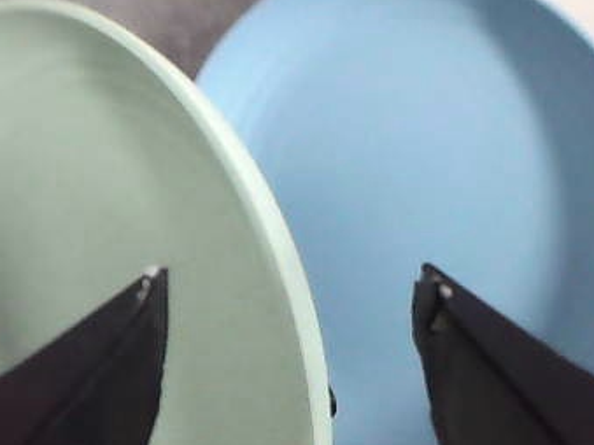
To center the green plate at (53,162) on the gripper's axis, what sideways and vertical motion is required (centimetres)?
left 7.5 cm, down 2.4 cm
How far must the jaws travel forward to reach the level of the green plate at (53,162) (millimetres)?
115 mm
